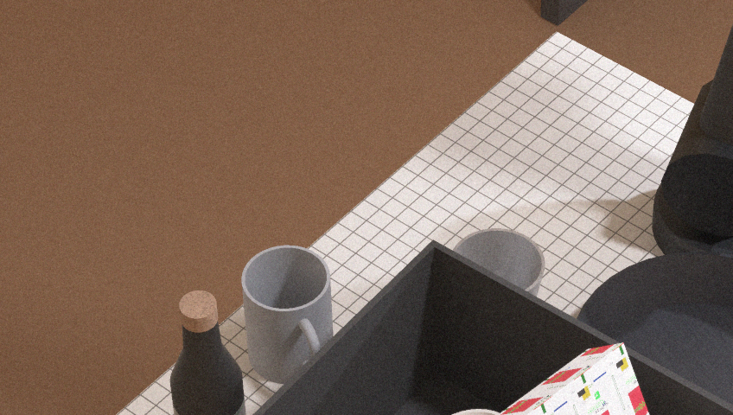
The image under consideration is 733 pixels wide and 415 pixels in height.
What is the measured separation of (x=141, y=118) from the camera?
359.0 cm

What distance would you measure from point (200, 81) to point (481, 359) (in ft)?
5.379

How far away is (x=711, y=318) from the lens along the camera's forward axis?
2.174 meters

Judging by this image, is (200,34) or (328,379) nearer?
(328,379)

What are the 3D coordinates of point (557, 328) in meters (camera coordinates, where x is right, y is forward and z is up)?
(0.159, 1.973, -0.101)

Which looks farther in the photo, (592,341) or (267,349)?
(267,349)

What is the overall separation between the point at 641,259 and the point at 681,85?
1419mm

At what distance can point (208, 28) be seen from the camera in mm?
3725

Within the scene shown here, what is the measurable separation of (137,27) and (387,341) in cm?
179.1

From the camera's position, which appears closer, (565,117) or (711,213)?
(711,213)

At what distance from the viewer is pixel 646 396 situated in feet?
6.396

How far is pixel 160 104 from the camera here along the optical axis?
3610 millimetres

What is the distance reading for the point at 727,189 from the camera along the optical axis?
7.007 feet

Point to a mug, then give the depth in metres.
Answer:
(285, 328), 2.082 metres

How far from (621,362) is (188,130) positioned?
69.43 inches

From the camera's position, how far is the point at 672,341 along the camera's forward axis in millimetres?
2157

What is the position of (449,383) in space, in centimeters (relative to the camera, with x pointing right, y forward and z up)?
(7.4, 213.0, -15.8)

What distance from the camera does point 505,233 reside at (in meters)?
2.151
